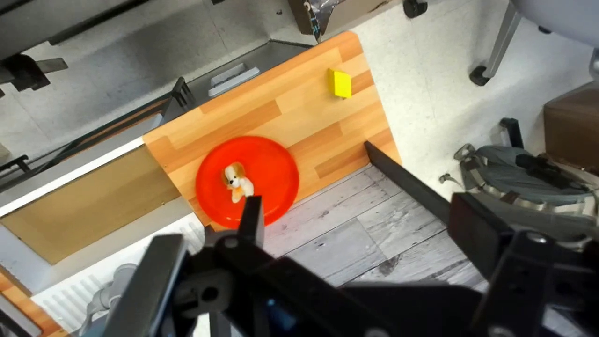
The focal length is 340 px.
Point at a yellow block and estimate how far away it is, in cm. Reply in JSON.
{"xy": [341, 84], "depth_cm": 54.4}
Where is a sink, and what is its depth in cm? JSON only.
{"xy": [140, 230], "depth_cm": 64.6}
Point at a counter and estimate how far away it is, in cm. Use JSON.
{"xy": [295, 100], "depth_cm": 58.2}
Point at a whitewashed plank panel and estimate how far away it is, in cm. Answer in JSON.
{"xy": [337, 238], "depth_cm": 51.7}
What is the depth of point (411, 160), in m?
1.308
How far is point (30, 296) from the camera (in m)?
0.612
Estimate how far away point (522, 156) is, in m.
1.208
